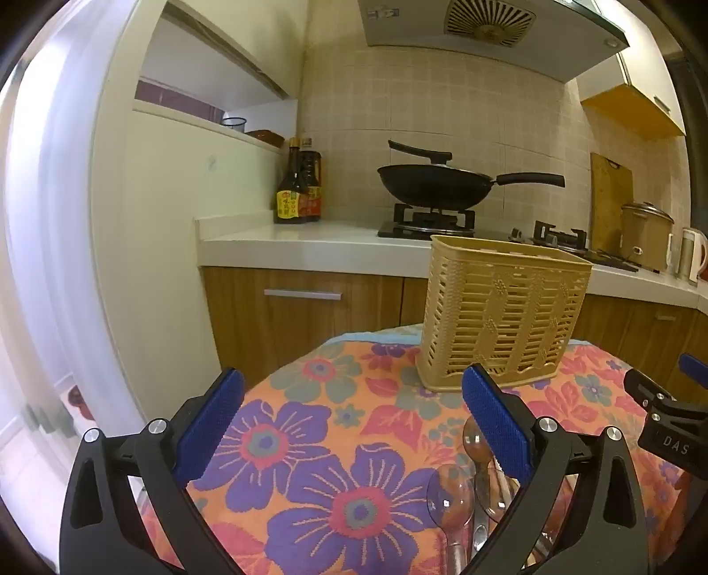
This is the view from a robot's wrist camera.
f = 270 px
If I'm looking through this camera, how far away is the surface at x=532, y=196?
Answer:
Close to 86.2 cm.
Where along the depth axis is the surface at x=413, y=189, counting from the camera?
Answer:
I'd say 60.8 cm.
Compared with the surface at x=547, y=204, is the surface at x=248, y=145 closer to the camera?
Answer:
yep
